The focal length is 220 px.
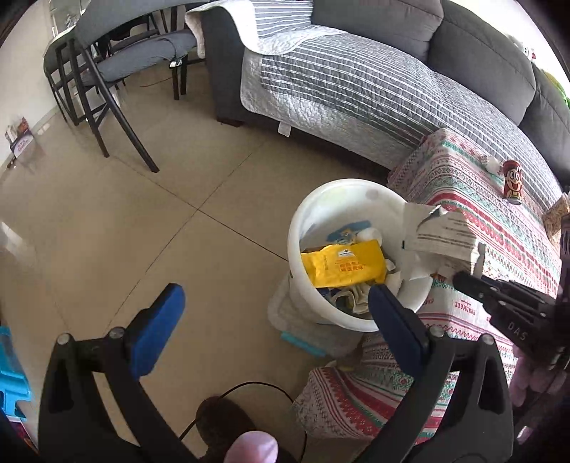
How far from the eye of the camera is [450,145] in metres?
0.322

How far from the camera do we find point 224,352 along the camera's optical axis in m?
0.428

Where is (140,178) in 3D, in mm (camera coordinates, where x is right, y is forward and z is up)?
(-496, 683, 166)

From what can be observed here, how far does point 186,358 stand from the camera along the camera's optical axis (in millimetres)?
412

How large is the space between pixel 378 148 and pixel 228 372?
2.252ft

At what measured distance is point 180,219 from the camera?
598 millimetres

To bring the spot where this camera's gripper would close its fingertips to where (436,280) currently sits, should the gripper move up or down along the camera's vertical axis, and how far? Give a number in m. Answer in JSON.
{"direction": "down", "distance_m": 0.032}

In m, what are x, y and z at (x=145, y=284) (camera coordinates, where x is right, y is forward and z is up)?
(-0.350, 0.495, -0.160)

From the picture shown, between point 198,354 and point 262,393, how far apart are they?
17.0 centimetres

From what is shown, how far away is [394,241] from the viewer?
0.292 metres

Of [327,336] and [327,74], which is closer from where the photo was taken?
[327,336]

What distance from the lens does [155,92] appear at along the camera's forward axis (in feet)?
3.566

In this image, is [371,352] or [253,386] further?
[253,386]

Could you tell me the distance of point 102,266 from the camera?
506 mm

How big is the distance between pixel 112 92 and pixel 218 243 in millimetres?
1809

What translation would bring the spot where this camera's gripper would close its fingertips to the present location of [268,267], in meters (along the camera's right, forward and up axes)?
(-0.018, 0.405, -0.072)

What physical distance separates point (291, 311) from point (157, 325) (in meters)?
0.305

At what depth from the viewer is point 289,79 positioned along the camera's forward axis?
0.515 meters

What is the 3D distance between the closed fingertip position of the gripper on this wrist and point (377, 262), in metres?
0.184

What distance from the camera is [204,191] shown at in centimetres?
65.2

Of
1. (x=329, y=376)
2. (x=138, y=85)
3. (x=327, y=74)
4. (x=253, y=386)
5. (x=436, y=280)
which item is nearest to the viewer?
(x=436, y=280)

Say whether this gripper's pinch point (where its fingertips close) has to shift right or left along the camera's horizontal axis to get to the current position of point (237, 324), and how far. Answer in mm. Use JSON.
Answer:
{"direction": "left", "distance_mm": 90}

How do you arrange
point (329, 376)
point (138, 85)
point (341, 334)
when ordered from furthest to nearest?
point (138, 85), point (341, 334), point (329, 376)

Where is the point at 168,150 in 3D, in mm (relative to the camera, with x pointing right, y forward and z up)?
(-425, 757, 290)

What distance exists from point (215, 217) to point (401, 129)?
0.558 meters

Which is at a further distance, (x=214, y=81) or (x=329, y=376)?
(x=214, y=81)

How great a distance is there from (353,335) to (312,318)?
8.4 centimetres
